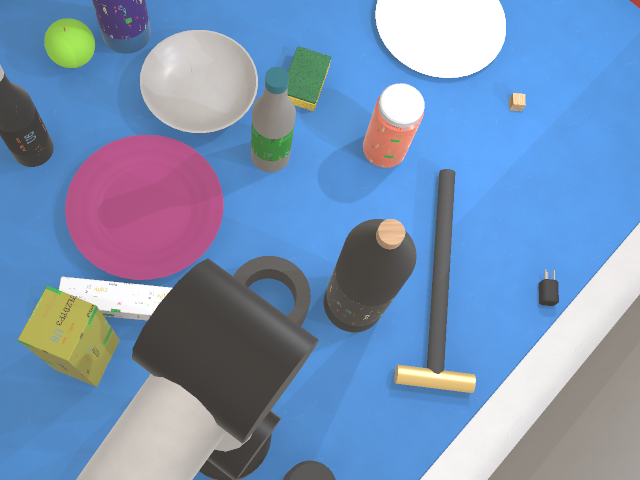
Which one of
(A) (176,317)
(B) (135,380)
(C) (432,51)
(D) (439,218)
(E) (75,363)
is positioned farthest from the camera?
(C) (432,51)

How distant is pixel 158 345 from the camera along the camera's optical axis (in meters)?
0.53

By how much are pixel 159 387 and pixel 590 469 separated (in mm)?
874

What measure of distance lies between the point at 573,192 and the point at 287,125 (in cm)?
48.0

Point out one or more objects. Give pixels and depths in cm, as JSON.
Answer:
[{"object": "bottle", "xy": [273, 123], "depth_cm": 108.3}, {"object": "jar", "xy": [393, 125], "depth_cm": 111.5}]

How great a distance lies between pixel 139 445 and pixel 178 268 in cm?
62.0

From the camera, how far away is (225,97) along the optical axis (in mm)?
1254

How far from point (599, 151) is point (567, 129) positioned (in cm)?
6.1

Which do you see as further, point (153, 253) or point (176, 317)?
point (153, 253)

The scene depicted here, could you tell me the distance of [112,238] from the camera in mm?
1163

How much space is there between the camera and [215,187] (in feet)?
3.91

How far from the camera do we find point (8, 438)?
3.495 ft

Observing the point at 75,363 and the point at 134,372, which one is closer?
the point at 75,363

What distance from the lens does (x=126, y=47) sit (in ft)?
4.10

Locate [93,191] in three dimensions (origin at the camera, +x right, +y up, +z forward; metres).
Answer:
(-0.332, 0.071, 1.178)

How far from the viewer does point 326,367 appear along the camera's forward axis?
3.727 feet

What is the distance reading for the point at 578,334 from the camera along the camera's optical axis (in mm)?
1854

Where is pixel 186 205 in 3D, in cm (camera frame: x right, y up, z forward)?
(-19.8, 5.1, 119.0)
